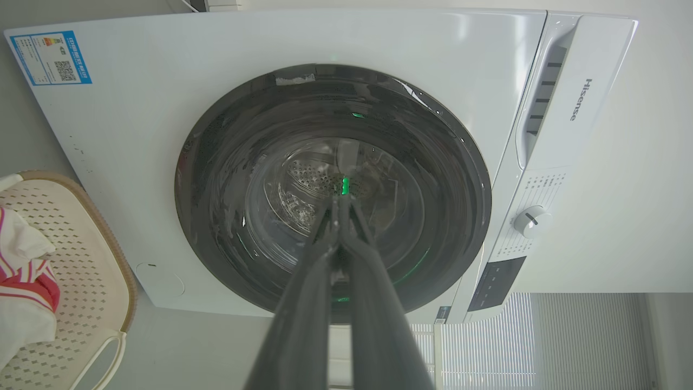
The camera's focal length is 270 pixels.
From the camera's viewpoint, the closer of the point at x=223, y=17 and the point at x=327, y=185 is the point at x=223, y=17.
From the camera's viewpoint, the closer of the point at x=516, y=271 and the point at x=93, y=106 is the point at x=93, y=106.
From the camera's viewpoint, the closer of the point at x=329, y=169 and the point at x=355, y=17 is the point at x=355, y=17.
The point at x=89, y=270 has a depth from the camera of 414 mm.
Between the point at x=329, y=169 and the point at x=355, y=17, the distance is 242 mm.
